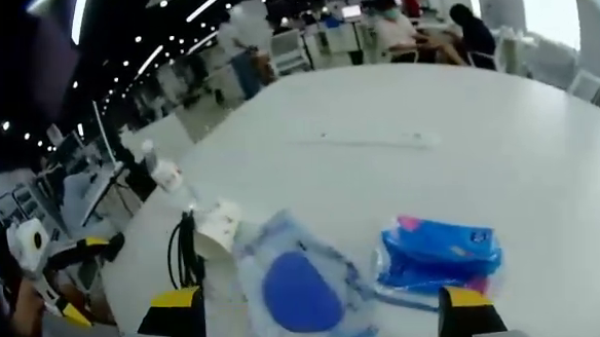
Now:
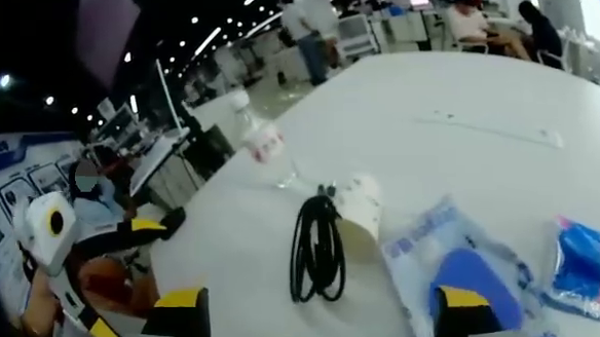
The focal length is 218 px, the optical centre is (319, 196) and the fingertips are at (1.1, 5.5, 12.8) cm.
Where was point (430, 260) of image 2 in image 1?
[266, 261]
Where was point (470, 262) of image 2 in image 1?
[296, 263]
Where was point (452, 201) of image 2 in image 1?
[289, 213]
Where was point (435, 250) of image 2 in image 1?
[270, 253]
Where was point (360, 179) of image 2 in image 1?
[220, 202]
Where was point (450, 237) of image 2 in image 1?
[284, 243]
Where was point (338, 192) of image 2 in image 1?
[200, 215]
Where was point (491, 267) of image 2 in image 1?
[316, 267]
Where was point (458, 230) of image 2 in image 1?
[292, 237]
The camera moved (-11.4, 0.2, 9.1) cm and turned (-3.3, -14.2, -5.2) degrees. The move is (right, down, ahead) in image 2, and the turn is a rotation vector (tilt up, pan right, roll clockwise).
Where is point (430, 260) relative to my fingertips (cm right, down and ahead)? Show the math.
Match in image 1: (266, 261)
Lens distortion: too large to triangulate
Estimated depth ≈ 18.8 cm
Right of the camera ≈ 10.9 cm
Down from the camera ≈ 6.3 cm
Offset = (right, down, depth) − fingertips = (10.9, 6.3, 18.8) − (1.1, 5.5, 12.8) = (9.8, 0.8, 6.0) cm
Between the fingers? no
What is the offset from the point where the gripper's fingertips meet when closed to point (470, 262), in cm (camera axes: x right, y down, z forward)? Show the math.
Match in image 1: (296, 263)
Lens distortion: too large to triangulate
Estimated depth ≈ 16.4 cm
Right of the camera ≈ 14.2 cm
Down from the camera ≈ 6.3 cm
Offset = (right, down, depth) − fingertips = (14.2, 6.3, 16.4) − (1.1, 5.5, 12.8) = (13.1, 0.8, 3.6) cm
Between the fingers? no
